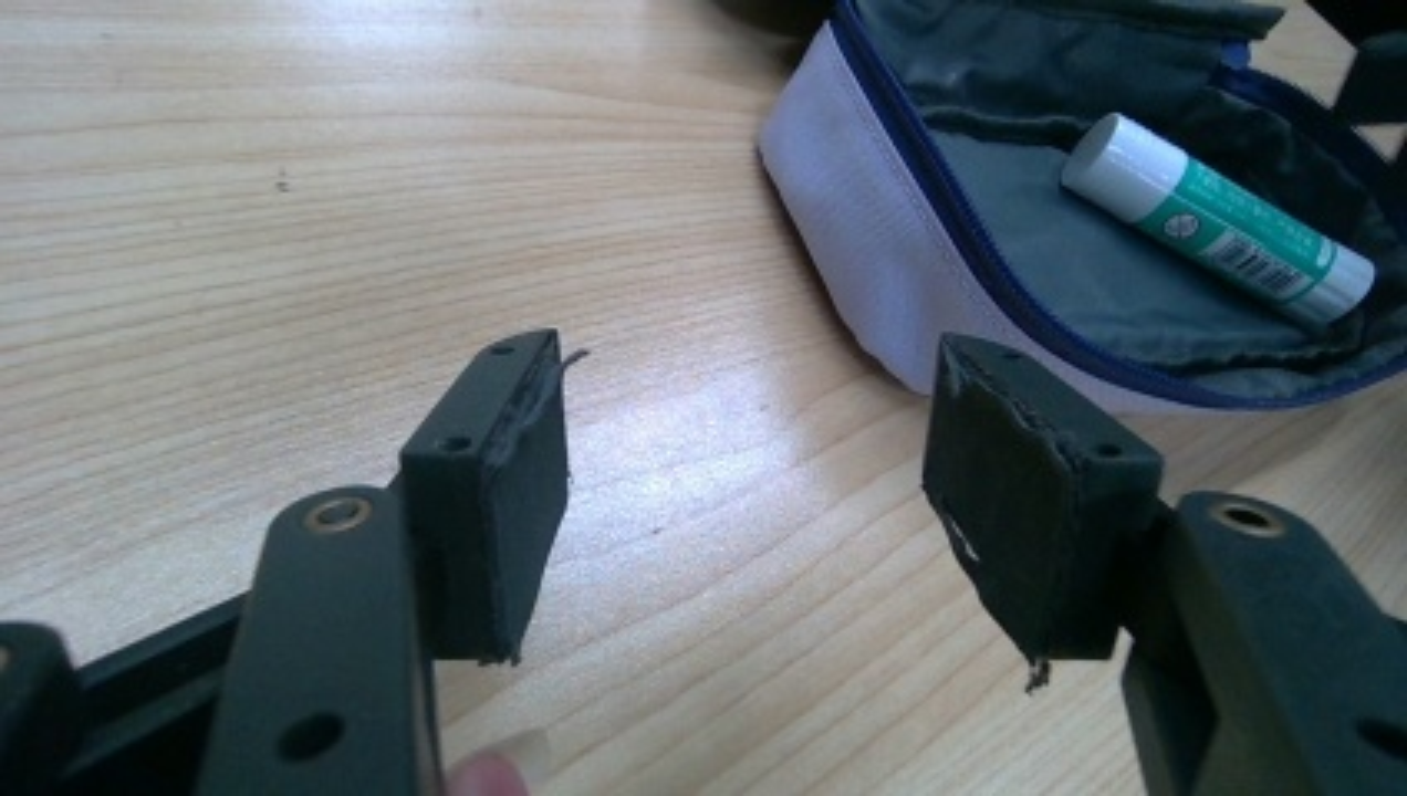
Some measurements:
Query: Which sits closer to the camera, the green glue stick or the blue zipper at pixel (1106, 366), in this frame?
Result: That would be the blue zipper.
Query: What's the biggest dimension of the green glue stick? In cm, please.
Result: My estimate is 10.0 cm.
Query: The green glue stick at pixel (1129, 174) is how far from the pouch at pixel (944, 94)? In cm, please.
Result: Somewhere around 6.2 cm.
